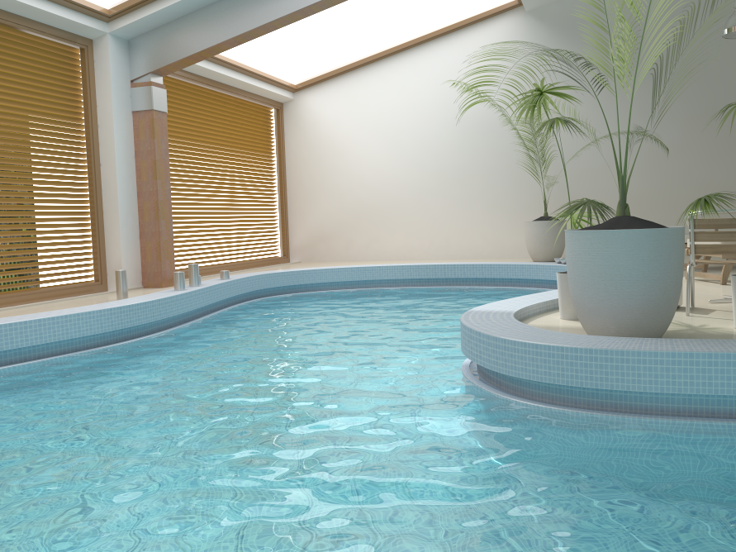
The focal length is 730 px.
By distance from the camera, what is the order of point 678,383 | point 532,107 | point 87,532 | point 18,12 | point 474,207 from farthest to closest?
point 474,207
point 18,12
point 532,107
point 678,383
point 87,532

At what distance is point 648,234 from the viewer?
3922 mm

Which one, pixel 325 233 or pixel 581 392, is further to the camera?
pixel 325 233

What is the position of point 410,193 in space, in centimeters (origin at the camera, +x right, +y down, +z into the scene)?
(77, -148, 1314)

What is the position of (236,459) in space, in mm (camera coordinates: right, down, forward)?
(-564, 786, 3152)

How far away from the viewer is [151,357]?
571 centimetres

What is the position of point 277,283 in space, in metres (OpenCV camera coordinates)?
(-1.25, 0.10, 10.17)

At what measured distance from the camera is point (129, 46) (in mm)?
8990

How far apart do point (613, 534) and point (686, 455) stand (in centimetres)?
88

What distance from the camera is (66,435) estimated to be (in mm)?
3619

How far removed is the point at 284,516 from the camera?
8.24ft

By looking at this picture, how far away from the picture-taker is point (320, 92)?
13.5 meters

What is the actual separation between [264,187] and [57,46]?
5.44 metres

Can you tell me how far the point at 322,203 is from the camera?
13.7m

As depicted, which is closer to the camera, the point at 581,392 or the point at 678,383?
the point at 678,383

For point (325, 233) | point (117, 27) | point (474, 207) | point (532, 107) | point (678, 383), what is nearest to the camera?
point (678, 383)

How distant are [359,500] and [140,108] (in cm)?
752

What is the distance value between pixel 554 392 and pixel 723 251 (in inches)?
80.7

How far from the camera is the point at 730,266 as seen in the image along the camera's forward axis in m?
7.06

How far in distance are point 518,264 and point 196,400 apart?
6648 millimetres

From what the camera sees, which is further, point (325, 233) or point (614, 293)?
point (325, 233)

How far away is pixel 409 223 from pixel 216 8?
18.7 feet

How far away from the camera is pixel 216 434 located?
11.6 feet
